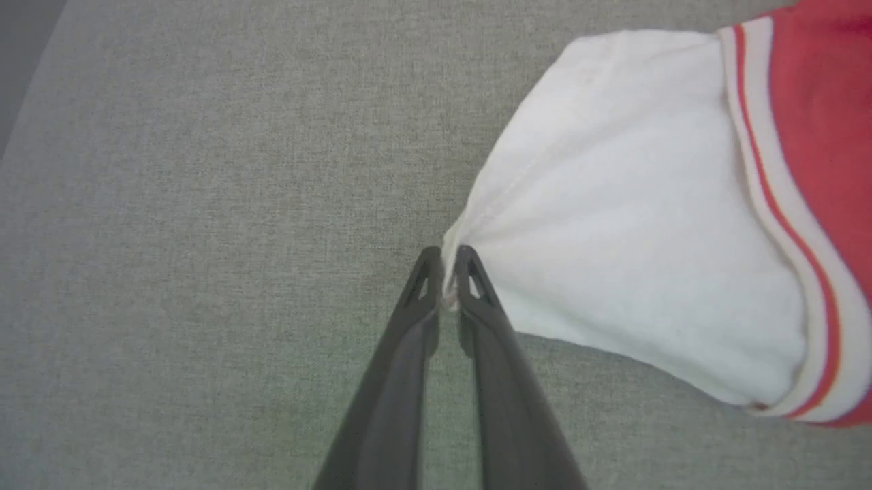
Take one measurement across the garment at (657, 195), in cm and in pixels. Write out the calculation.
True size ≈ 13.1 cm
Edge pixels: (657, 31), (657, 366)
Size in pixels = 366 - 31 = 335 px
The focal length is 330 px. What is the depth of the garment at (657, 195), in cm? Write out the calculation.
Depth = focal length × true size / size in pixels = 330 × 13.1 / 335 = 12.9 cm
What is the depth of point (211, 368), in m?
0.132
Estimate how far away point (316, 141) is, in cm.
14.3
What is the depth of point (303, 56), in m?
0.153
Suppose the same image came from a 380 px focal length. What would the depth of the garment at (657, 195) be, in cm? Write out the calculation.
Depth = focal length × true size / size in pixels = 380 × 13.1 / 335 = 14.9 cm
